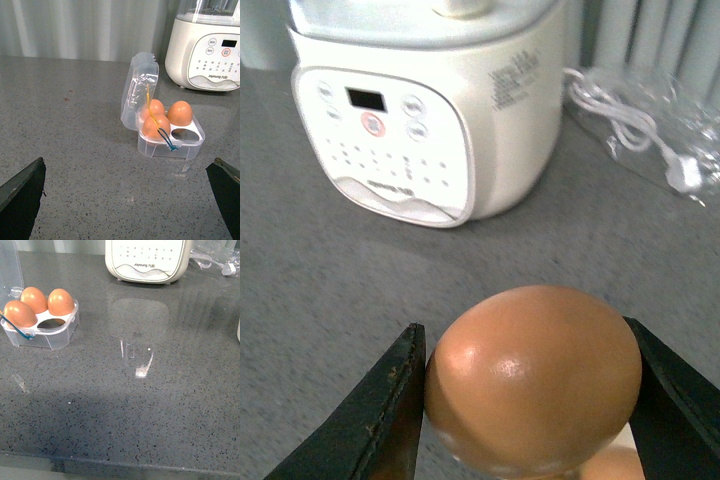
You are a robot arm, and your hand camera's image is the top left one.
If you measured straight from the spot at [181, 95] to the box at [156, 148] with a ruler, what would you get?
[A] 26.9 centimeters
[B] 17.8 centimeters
[A]
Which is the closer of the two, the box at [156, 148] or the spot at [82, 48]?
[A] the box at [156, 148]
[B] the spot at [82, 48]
[A]
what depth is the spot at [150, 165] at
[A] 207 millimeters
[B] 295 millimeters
[B]
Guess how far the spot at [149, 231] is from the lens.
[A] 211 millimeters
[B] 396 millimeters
[A]
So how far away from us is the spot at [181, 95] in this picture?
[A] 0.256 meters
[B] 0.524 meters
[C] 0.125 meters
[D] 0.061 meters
[B]
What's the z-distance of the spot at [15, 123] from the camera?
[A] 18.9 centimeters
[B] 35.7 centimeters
[B]
